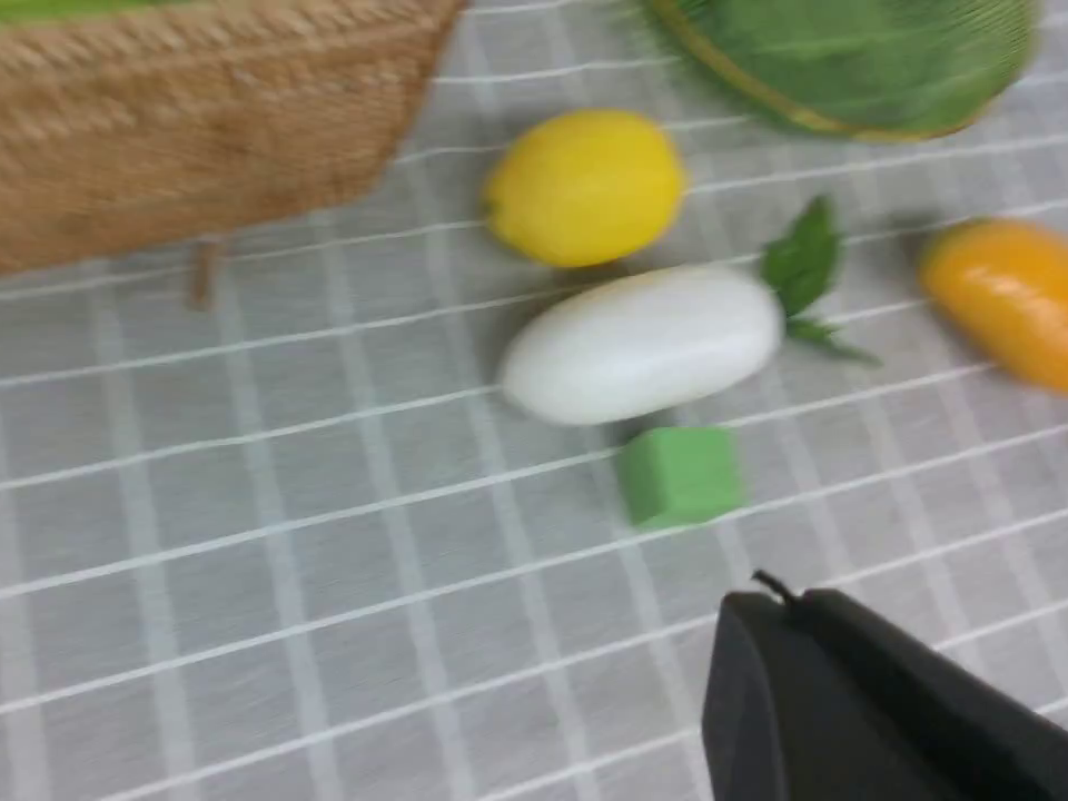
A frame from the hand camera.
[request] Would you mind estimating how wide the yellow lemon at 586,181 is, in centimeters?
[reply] roughly 8.4 centimeters
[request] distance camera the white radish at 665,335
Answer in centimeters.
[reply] roughly 40.7 centimeters
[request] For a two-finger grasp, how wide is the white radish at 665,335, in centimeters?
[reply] roughly 5.7 centimeters
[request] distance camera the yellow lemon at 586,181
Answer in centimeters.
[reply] roughly 41.7 centimeters
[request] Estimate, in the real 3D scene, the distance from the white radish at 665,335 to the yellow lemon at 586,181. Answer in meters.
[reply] roughly 0.072 meters
